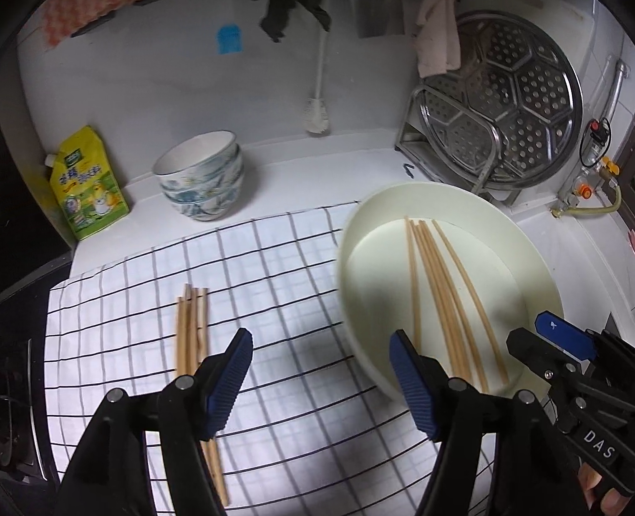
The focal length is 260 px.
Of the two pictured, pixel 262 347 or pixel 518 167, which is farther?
pixel 518 167

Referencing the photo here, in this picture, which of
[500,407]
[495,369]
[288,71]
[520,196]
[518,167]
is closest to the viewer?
[500,407]

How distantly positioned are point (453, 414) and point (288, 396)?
0.194 meters

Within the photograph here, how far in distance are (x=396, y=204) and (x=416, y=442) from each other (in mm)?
278

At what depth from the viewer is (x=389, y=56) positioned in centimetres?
33.6

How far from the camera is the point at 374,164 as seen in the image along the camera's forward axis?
460 mm

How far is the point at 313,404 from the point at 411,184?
27.4 cm

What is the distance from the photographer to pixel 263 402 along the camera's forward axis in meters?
0.213

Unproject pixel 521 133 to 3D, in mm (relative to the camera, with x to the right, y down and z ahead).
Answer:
(291, -183, 245)

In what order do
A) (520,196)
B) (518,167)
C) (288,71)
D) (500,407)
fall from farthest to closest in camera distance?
(520,196) > (288,71) > (518,167) > (500,407)

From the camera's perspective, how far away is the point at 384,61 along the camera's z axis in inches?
13.50

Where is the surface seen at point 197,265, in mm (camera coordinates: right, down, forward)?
(-148, 8, 292)

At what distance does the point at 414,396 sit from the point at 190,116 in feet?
1.410

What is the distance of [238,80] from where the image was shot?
0.998 ft

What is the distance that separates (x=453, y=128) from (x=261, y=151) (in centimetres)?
33.7

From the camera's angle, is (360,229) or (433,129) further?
(433,129)

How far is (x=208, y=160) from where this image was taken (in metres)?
0.257

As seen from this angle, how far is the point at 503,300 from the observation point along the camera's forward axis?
0.267 metres

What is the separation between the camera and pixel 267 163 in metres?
0.433

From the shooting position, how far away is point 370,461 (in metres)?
0.181

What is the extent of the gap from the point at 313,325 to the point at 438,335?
13.4 cm

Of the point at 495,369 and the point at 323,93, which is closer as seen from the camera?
the point at 495,369

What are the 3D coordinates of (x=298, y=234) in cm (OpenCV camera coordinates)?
(-2.5, -3.0, 32.4)
